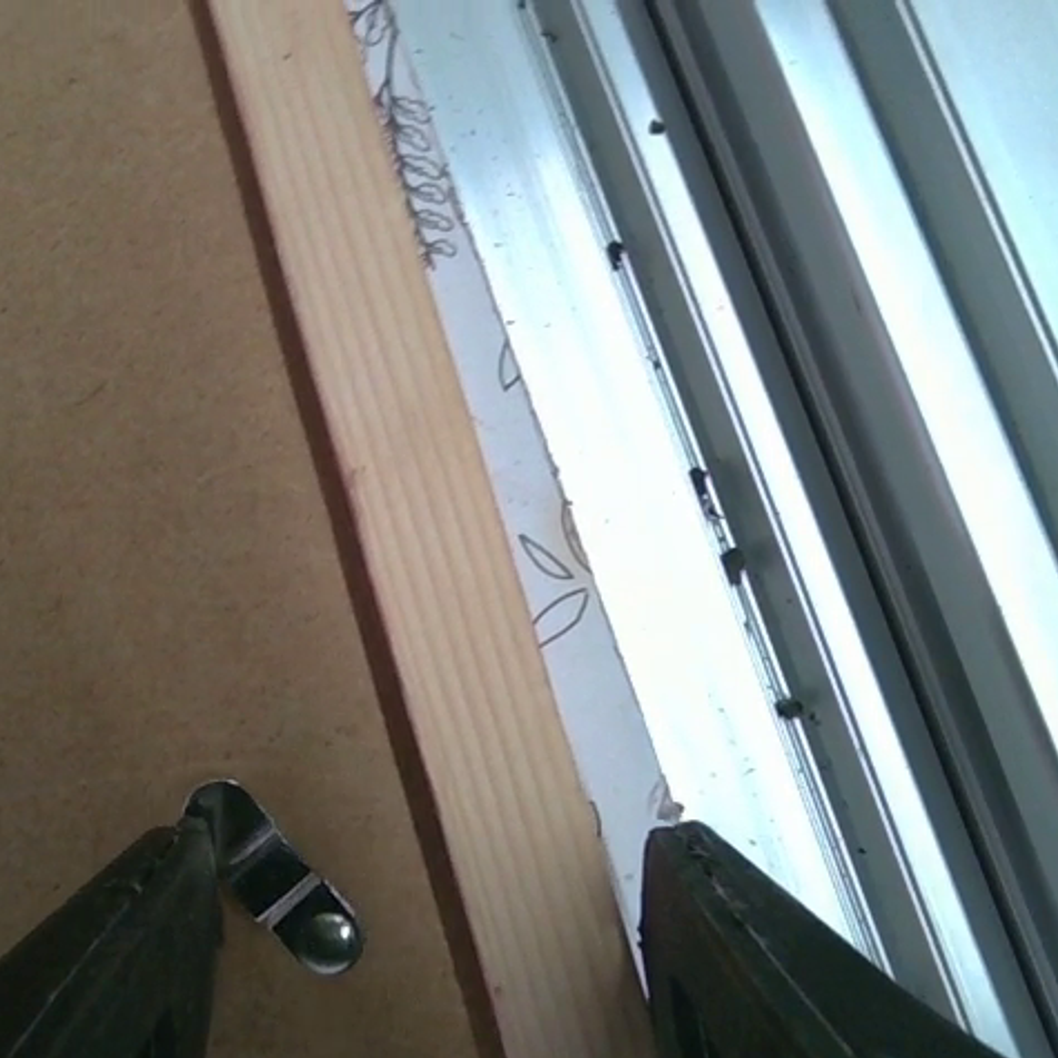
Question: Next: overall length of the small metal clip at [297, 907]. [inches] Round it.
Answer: 1

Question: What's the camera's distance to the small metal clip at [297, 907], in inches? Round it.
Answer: 4

